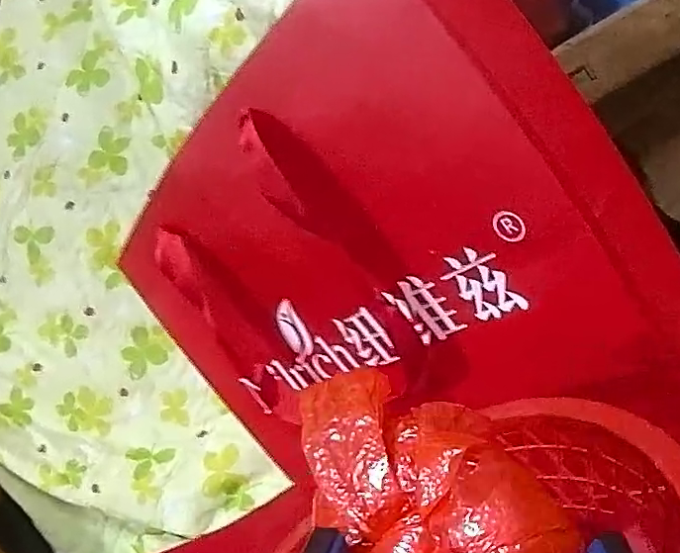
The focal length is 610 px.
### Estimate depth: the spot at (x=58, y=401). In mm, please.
I'd estimate 1147 millimetres.

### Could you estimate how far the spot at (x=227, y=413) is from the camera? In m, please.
Around 1.065 metres.

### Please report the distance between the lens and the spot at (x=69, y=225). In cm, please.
Maybe 114.7 centimetres.

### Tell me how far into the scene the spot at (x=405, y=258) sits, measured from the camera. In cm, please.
I'd estimate 28.4 centimetres.

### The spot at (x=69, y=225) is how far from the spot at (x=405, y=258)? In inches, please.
It's about 41.2 inches.

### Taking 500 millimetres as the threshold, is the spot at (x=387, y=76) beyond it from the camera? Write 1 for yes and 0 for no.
0

